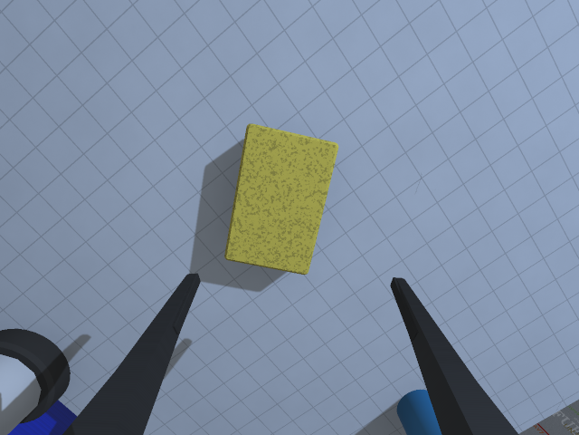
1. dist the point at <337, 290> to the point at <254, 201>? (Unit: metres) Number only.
0.121
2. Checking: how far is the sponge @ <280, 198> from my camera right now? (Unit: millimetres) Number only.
181
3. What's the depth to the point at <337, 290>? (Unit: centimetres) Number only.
23.3
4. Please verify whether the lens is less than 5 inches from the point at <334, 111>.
No
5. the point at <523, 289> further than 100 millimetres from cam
Yes
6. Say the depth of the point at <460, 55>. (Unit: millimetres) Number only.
196
